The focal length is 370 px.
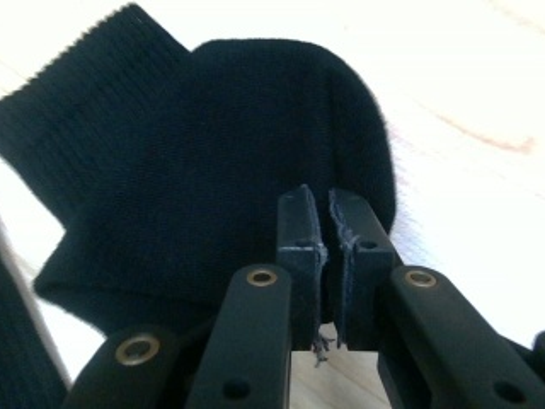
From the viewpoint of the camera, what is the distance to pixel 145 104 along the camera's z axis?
0.12 metres

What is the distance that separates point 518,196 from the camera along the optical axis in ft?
0.43

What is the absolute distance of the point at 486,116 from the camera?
13.7cm

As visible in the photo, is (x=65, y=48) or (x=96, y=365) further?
(x=65, y=48)

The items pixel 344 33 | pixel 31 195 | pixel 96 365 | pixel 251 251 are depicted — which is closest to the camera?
pixel 96 365

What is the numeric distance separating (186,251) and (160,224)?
11 mm

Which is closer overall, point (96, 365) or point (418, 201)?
point (96, 365)

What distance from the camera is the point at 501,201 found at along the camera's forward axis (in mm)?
129

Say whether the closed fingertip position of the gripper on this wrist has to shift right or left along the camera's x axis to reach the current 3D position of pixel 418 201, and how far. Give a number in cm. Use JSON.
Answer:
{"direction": "right", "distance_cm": 4.0}

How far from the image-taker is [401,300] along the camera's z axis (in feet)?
0.21

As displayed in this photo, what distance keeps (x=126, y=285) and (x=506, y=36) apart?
167 mm

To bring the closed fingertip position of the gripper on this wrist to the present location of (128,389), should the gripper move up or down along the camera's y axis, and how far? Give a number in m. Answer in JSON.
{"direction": "down", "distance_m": 0.017}

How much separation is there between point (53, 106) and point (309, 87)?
0.08 m

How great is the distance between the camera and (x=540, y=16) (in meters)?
0.15

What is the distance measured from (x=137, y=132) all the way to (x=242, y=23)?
6.4cm

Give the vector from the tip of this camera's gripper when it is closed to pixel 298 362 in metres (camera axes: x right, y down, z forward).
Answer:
(-0.003, 0.041, 0.003)

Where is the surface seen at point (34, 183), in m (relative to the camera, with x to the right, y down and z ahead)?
(-0.075, -0.007, 0.117)

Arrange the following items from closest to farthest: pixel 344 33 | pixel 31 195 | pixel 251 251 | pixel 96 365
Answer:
pixel 96 365, pixel 251 251, pixel 31 195, pixel 344 33

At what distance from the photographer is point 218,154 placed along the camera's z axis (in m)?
0.12

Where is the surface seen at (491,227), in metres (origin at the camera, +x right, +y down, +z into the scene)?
(0.077, 0.008, 0.127)

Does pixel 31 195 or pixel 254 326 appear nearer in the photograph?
pixel 254 326

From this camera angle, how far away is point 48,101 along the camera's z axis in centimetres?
11.9

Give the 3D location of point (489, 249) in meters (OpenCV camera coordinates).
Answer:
(0.075, 0.016, 0.125)

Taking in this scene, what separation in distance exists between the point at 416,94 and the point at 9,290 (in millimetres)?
147

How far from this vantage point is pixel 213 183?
11.1 centimetres

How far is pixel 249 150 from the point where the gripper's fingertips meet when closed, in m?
0.03
